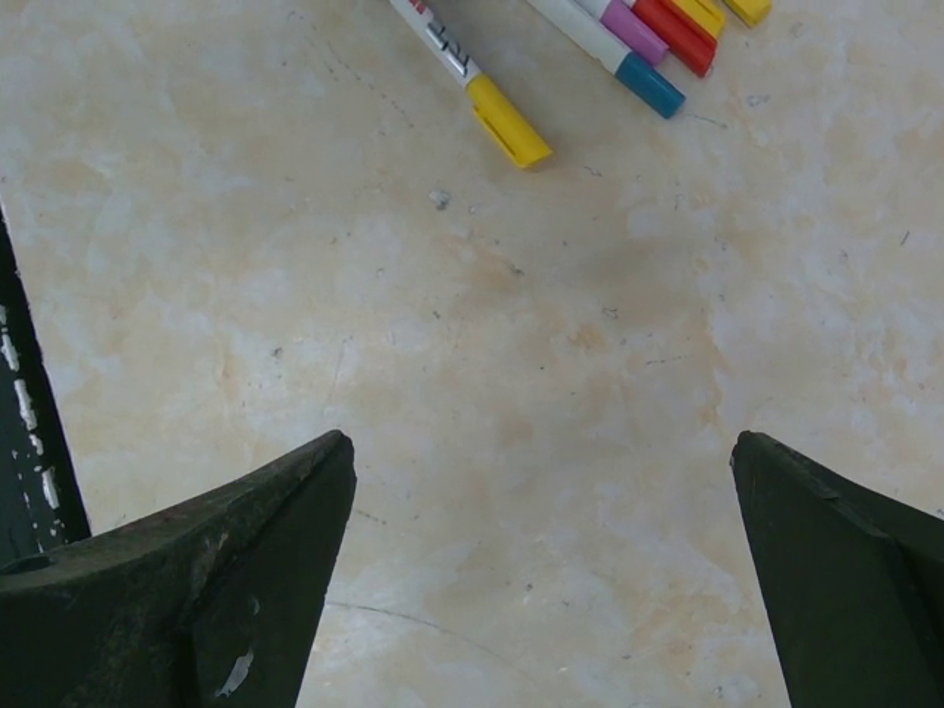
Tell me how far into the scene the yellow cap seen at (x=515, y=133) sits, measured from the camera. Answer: 0.253 metres
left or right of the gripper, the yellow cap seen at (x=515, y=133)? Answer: left
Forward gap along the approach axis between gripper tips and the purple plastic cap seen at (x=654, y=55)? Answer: 0.190 metres
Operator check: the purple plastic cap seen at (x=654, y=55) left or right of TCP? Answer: right
